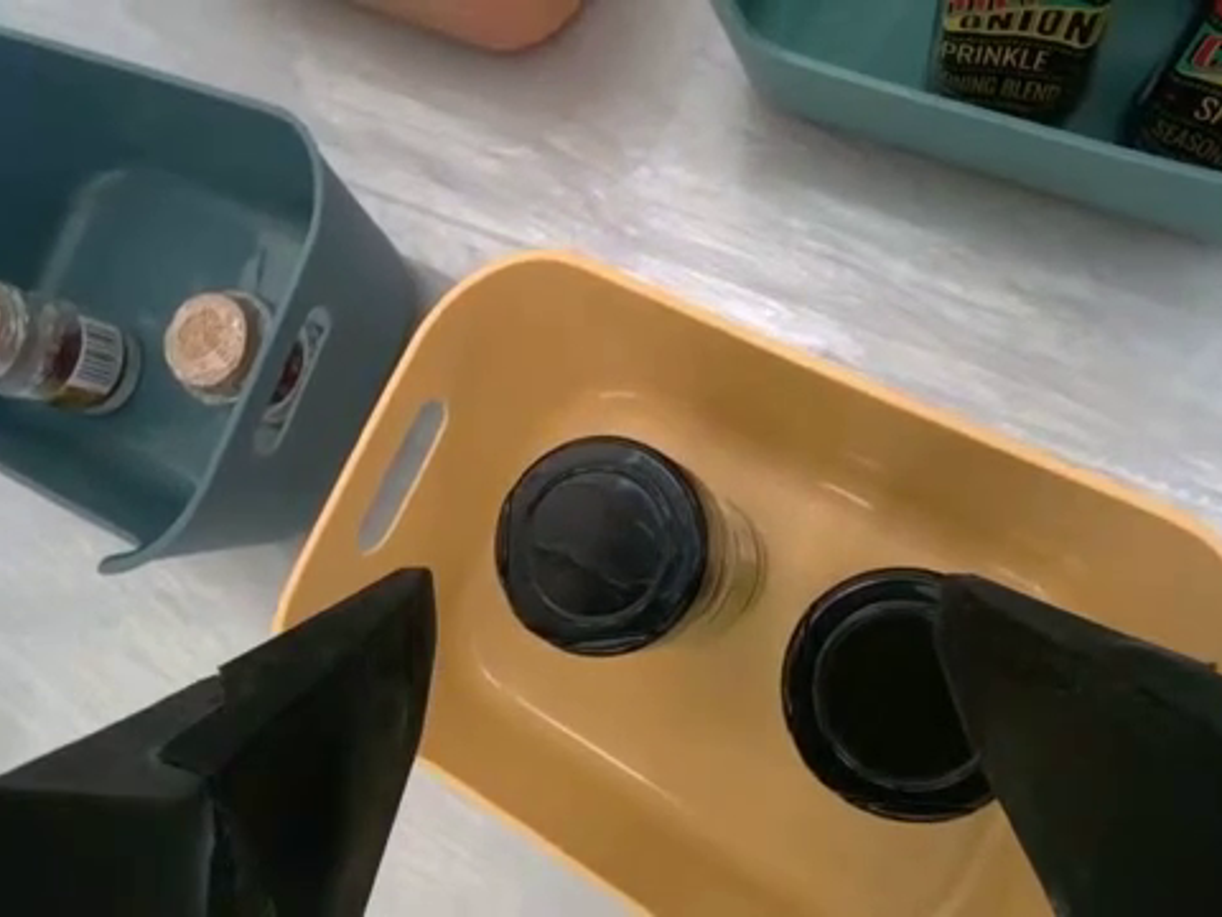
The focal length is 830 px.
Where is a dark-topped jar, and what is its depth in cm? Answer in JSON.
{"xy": [630, 551], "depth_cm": 15.9}
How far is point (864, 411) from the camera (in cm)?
18.6
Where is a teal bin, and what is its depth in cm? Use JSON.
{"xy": [131, 192], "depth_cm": 34.9}
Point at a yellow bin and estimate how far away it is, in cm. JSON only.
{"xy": [622, 750], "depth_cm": 25.4}
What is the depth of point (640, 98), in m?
0.300
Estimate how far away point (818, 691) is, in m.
0.144
